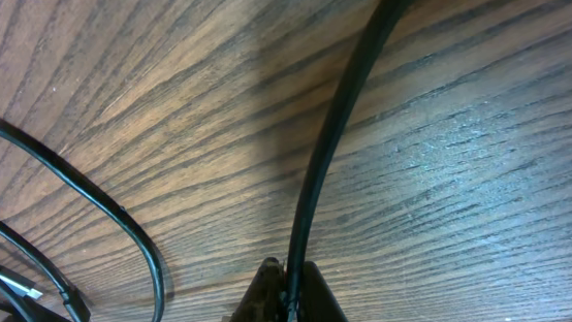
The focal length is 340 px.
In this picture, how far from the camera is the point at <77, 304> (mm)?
It's 229 mm away.
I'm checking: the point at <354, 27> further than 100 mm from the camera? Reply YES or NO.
NO
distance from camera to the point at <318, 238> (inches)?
It's 4.8 in away.
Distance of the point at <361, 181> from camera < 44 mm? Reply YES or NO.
NO
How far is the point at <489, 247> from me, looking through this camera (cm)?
It's 10.2 cm away.
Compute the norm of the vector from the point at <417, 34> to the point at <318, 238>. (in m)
~0.078 m
